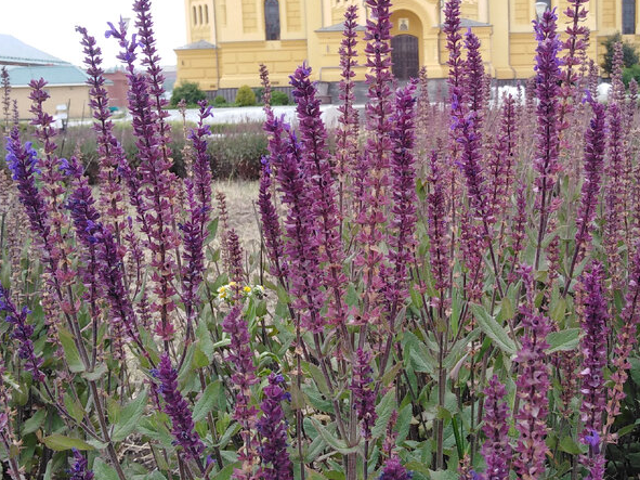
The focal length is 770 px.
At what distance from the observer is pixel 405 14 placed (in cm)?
3469

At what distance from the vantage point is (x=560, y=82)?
1.94 m

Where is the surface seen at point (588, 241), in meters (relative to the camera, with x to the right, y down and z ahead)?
(0.77, 0.00, 2.15)

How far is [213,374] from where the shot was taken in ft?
8.60

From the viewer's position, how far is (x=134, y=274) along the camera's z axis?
2.53m

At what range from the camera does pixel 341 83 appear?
286cm

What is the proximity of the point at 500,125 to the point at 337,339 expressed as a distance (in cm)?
119

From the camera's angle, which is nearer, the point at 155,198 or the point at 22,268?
the point at 155,198

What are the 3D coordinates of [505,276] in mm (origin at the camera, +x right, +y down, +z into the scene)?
(707, 141, 2896)

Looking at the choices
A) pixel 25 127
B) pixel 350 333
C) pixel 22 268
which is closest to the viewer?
pixel 350 333

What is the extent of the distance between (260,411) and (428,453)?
75 centimetres

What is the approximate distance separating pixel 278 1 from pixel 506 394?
1470 inches

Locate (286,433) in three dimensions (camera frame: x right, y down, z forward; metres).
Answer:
(-0.07, 0.43, 1.76)

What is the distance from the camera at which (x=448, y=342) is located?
6.53ft

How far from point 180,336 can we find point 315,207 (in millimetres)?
1041

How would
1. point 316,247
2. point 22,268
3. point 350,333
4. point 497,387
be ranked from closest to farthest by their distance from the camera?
point 497,387 → point 316,247 → point 350,333 → point 22,268

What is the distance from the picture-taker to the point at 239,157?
14.2m

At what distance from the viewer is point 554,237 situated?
2.25 meters

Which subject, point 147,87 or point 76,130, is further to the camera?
point 76,130

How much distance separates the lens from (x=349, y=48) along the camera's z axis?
2.30 m

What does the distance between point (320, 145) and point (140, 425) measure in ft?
2.70

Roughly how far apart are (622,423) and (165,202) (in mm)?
1569

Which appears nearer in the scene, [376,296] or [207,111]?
[376,296]
